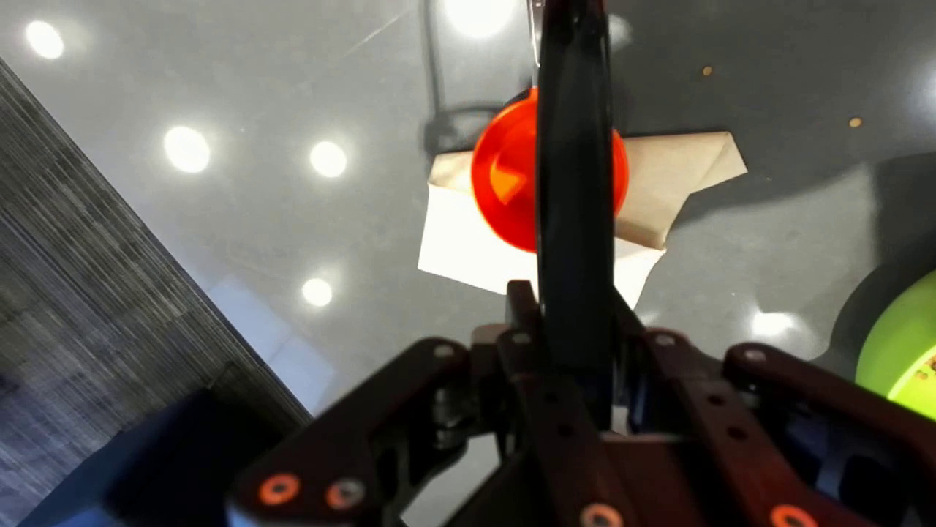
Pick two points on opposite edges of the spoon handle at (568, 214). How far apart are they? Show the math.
Actual span ≈ 1.9 cm
Opposite edges: (538, 215), (613, 214)
Apparent span = √((613 − 538)² + (215 − 214)²) = 75 px
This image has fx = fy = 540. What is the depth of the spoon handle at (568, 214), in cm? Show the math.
Distance from the camera = focal length × actual span / apparent span = 540 × 1.9 / 75 = 13.7 cm
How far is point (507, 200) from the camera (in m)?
0.33
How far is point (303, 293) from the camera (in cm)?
46.6
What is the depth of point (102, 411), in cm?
229.7
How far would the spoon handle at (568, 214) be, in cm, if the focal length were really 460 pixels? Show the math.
Distance from the camera = focal length × actual span / apparent span = 460 × 1.9 / 75 = 11.7 cm
